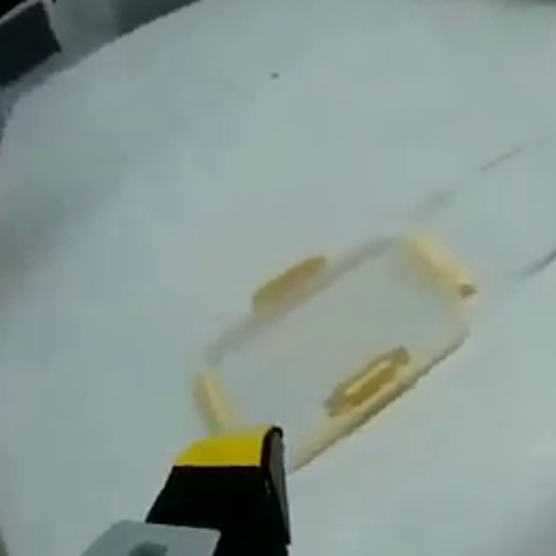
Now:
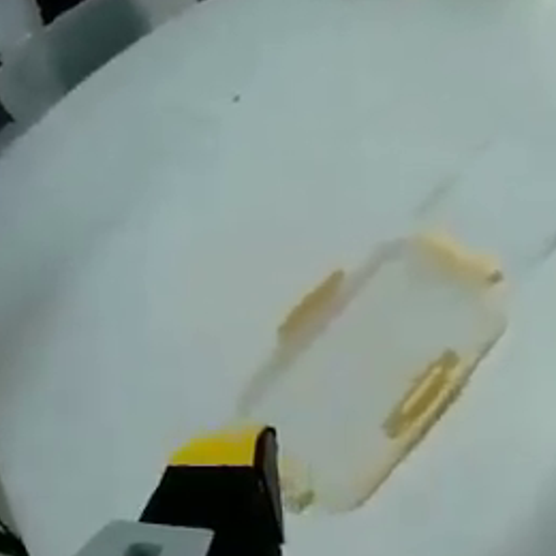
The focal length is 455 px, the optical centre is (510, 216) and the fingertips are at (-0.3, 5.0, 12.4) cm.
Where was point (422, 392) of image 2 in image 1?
[367, 381]
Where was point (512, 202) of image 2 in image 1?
[505, 222]
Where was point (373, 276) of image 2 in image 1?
[353, 268]
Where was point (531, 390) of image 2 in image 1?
[476, 402]
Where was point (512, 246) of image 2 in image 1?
[496, 264]
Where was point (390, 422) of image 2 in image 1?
[331, 401]
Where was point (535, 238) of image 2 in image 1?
[522, 260]
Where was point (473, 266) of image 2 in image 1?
[446, 275]
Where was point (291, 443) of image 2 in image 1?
[239, 400]
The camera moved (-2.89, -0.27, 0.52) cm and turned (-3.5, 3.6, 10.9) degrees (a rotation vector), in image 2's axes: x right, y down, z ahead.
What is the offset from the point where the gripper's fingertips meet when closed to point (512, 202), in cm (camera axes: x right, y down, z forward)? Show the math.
Match in image 1: (505, 222)
Lens distortion: small
Corrected for the turn = (505, 222) rotated by (3.5, -3.6, -10.9) degrees = (475, 198)
Disparity in x = 475 - 512 = -37 px
Pixels from centre = 475 - 510 = -35 px
Depth = (focal length * move right - pixels from centre * move ahead) / disparity = (455 * (-2.89) - (-35) * 0.52) / (-37) = (-1314.95 - (-18.2)) / (-37) = -1296.75 / (-37) = 35.0 cm
Right of the camera = (x - centre x) * depth / focal length = (512 - 510) * 35.0 / 455 = 0.2 cm
Down from the camera = (y - centre y) * depth / focal length = (202 - 216) * 35.0 / 455 = -1.1 cm
Offset = (right, down, depth) - fingertips = (0.2, -1.1, 35.0) - (-0.3, 5.0, 12.4) = (0.5, -6.1, 22.6) cm
Between the fingers? no
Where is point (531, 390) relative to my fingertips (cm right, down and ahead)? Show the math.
Match in image 1: (476, 402)
Lens distortion: significant, but it mostly cancels in the depth
Corrected for the turn = (476, 402) rotated by (3.5, -3.6, -10.9) degrees = (481, 377)
Disparity in x = 481 - 531 = -50 px
Pixels from centre = 481 - 510 = -29 px
Depth = (focal length * move right - pixels from centre * move ahead) / disparity = (455 * (-2.89) - (-29) * 0.52) / (-50) = (-1314.95 - (-15.08)) / (-50) = -1299.87 / (-50) = 26.0 cm
Right of the camera: about 1.3 cm
Down from the camera: about 10.5 cm
Offset = (right, down, depth) - fingertips = (1.3, 10.5, 26.0) - (-0.3, 5.0, 12.4) = (1.6, 5.5, 13.6) cm
Between the fingers? no
